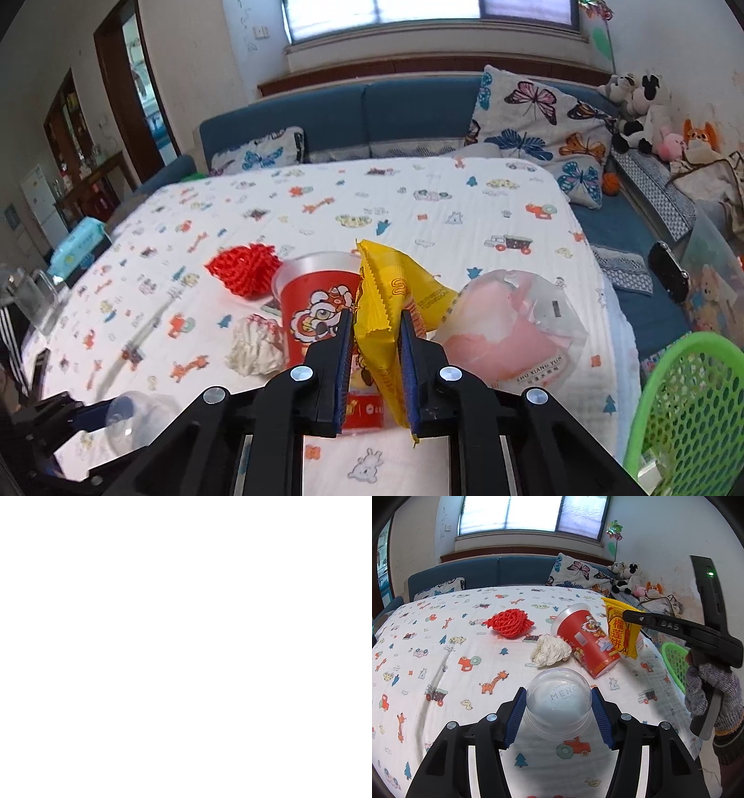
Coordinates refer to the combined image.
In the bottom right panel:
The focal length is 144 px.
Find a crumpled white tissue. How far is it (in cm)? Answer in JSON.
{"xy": [550, 651], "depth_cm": 21.3}
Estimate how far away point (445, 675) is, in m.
0.188
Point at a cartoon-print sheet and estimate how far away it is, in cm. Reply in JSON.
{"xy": [442, 658], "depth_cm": 20.9}
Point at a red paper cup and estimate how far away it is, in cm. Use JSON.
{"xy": [586, 644], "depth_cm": 21.6}
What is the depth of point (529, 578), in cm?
109.6
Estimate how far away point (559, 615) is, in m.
0.237
